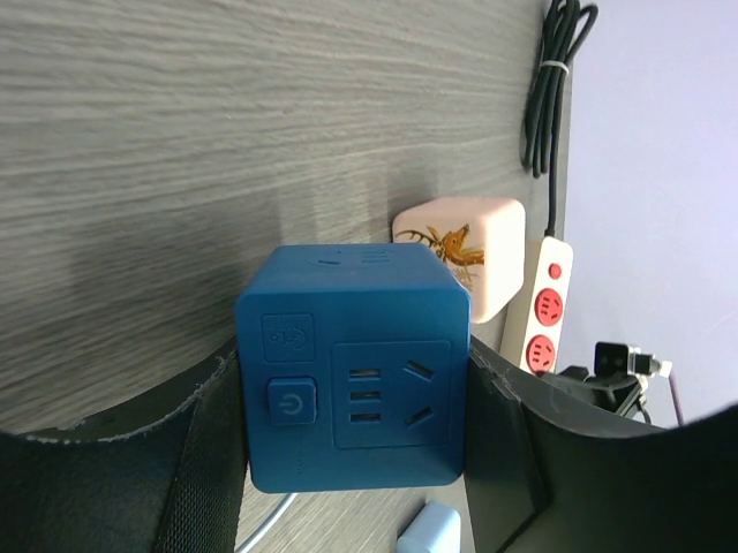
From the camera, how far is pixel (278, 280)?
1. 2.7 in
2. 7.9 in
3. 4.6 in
3.
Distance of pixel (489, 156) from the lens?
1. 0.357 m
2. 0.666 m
1.
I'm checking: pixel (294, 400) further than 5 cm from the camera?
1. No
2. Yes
2.
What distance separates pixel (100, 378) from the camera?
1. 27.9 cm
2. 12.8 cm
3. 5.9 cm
2.
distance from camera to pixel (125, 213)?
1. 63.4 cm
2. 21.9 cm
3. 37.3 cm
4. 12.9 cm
4.
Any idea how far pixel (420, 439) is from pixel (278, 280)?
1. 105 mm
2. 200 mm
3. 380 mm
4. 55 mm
4.
